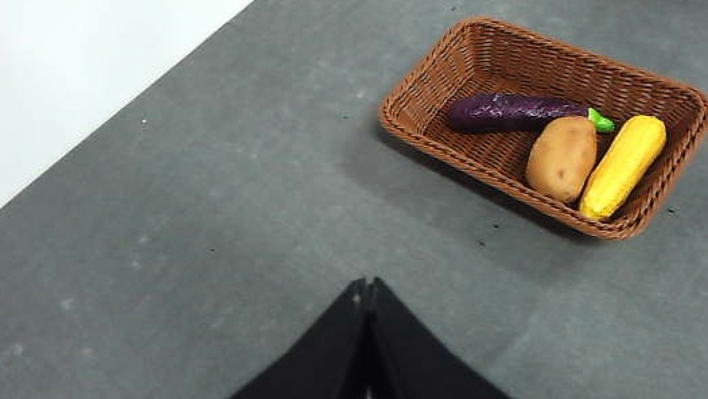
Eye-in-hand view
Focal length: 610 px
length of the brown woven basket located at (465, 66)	28.7 cm
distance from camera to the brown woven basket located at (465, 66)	72.5 cm
